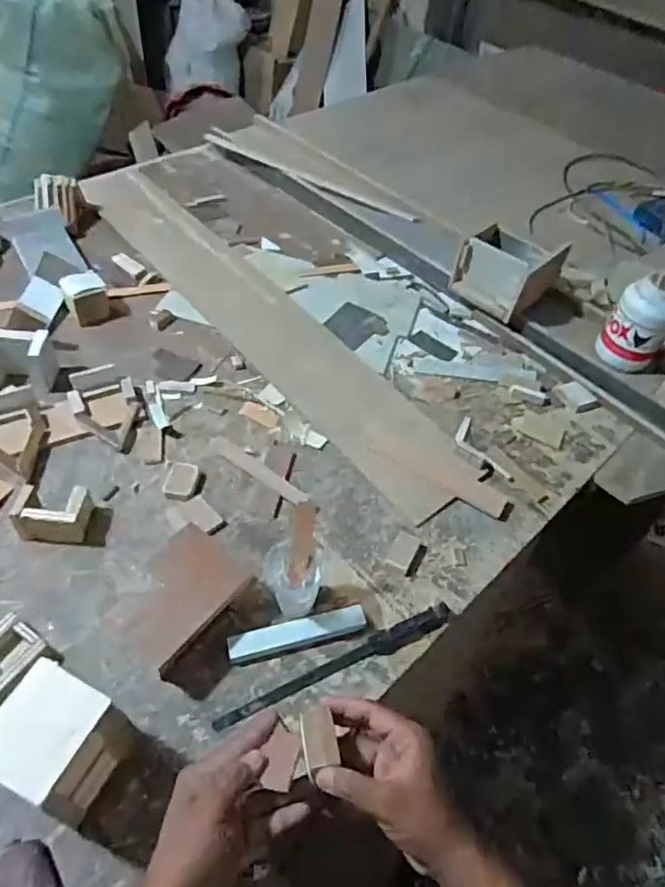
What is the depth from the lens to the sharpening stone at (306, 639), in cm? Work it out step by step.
Edge pixels: (227, 653), (367, 617)
Actual size across the line of sight ≈ 17.1 cm
Size in the image = √((367 - 227)² + (653 - 617)²) = 145 px
Focal length ≈ 600 px
Depth = focal length × actual size / size in the image = 600 × 17.1 / 145 = 70.8 cm
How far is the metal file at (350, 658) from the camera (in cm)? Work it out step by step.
Edge pixels: (211, 725), (450, 612)
Actual size across the line of sight ≈ 31.2 cm
Size in the image = √((450 - 211)² + (725 - 612)²) = 264 px
Depth = focal length × actual size / size in the image = 600 × 31.2 / 264 = 70.9 cm
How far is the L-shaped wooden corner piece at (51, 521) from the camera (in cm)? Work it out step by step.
Edge pixels: (8, 514), (92, 514)
Actual size across the line of sight ≈ 10.7 cm
Size in the image = 92 - 8 = 84 px
Depth = focal length × actual size / size in the image = 600 × 10.7 / 84 = 76.4 cm
